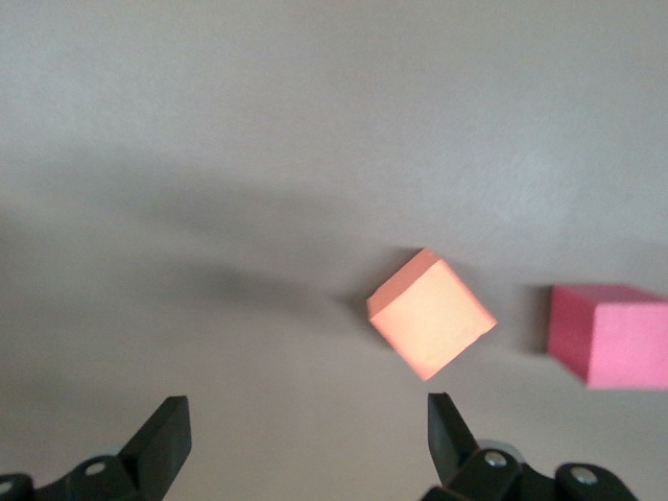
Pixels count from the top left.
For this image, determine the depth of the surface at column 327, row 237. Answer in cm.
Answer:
32.4 centimeters
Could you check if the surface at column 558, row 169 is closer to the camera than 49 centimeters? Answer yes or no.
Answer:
Yes
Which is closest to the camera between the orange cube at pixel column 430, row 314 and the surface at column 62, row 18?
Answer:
The orange cube at pixel column 430, row 314
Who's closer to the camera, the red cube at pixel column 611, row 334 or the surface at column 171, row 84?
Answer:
The red cube at pixel column 611, row 334
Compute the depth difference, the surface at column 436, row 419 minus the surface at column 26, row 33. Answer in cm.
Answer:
-17.7 centimeters
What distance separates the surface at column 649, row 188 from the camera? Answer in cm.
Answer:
30.5 centimeters
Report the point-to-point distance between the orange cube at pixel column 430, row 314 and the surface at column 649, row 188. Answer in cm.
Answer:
20.2 centimeters
